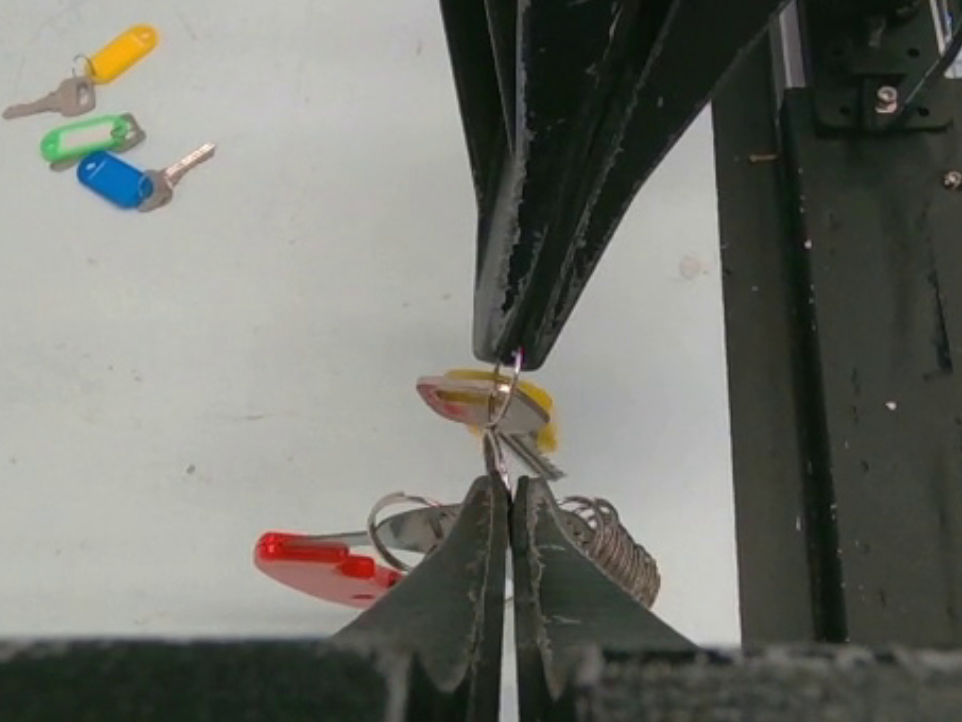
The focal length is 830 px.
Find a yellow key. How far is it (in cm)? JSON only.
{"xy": [136, 43], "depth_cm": 48.7}
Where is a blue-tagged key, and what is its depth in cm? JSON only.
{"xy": [102, 175], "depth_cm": 44.6}
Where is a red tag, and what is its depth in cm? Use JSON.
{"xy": [334, 574], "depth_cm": 20.2}
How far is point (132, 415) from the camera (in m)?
0.40
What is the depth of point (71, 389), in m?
0.41
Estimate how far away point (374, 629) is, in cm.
8.2
